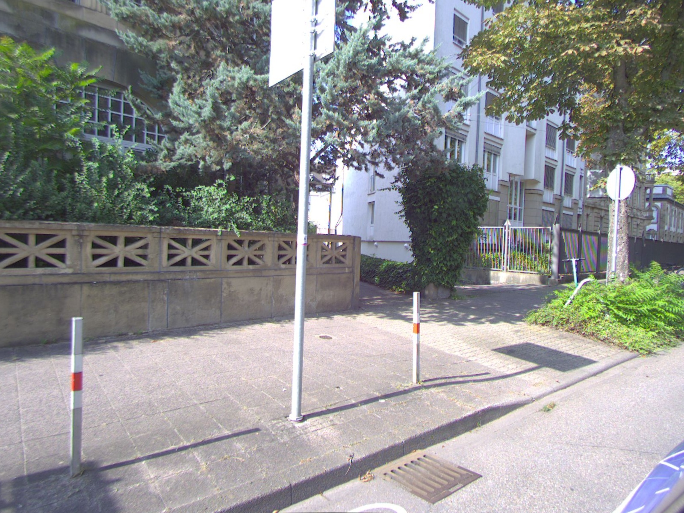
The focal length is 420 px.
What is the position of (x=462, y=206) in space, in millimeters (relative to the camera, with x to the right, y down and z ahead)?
(2709, -1093, 9614)

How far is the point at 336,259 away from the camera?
8.20m

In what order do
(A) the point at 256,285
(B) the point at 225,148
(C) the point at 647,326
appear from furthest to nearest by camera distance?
(C) the point at 647,326 > (A) the point at 256,285 > (B) the point at 225,148

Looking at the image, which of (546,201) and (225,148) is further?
(546,201)

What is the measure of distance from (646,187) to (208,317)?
5371cm

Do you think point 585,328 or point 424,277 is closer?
point 585,328

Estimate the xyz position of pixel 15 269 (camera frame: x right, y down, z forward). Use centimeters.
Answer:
(-362, 15, 463)

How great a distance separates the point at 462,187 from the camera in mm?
9679

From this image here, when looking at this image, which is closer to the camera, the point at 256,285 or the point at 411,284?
the point at 256,285

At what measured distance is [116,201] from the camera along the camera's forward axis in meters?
5.61

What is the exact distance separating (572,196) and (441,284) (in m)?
27.6

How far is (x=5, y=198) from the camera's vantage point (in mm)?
4610

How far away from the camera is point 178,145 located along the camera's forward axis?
6.64 meters

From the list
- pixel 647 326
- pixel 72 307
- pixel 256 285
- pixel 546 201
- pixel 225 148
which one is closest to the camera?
pixel 72 307

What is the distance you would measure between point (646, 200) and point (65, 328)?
2183 inches

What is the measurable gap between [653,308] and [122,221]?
8783mm

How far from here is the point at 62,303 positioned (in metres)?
4.92

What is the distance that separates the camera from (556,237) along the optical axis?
15.6 metres

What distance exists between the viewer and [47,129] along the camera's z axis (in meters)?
6.21

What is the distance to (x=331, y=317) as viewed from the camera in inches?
289

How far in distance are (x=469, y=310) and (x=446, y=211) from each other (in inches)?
84.5

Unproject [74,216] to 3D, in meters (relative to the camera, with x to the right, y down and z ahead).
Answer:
(-3.31, -0.47, 5.16)

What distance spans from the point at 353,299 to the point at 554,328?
11.8 ft
